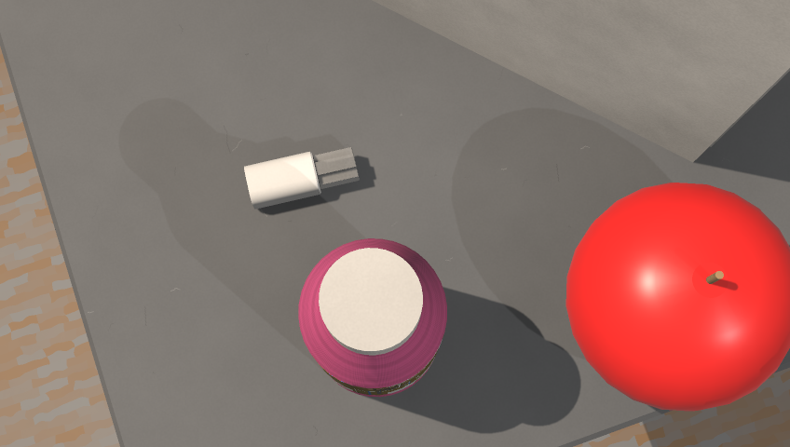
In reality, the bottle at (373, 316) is 4.7 centimetres wide.
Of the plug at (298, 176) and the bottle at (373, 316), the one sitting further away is the plug.
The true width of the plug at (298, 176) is 1.6 centimetres.
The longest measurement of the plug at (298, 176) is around 4.0 centimetres.
